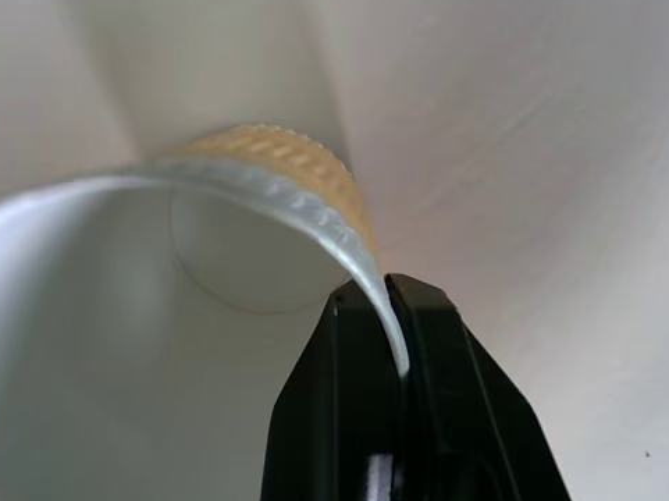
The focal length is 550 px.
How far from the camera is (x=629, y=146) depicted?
156 mm

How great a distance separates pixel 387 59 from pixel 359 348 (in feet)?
0.331

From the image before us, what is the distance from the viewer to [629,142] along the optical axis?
0.512ft

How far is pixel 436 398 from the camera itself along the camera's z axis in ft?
0.204

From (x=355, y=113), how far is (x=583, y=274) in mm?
83

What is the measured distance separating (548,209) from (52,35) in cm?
14.4

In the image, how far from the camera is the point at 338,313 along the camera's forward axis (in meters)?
0.073

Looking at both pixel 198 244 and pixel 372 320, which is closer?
pixel 372 320

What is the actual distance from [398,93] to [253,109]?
0.129ft

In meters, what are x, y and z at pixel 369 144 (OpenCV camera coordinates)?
(0.009, -0.029, 0.151)

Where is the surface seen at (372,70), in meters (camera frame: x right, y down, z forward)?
(0.010, -0.048, 0.146)

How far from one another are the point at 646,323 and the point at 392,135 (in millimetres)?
99

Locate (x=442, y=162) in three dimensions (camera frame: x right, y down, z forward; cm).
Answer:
(3.0, -2.5, 15.3)

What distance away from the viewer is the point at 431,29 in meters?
0.144

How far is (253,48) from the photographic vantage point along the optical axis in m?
0.143

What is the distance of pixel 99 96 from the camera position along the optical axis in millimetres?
146

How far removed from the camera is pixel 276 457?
60 millimetres

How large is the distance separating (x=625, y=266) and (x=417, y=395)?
0.128 meters

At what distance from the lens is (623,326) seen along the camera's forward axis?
0.170m

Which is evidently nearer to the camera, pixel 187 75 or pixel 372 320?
pixel 372 320
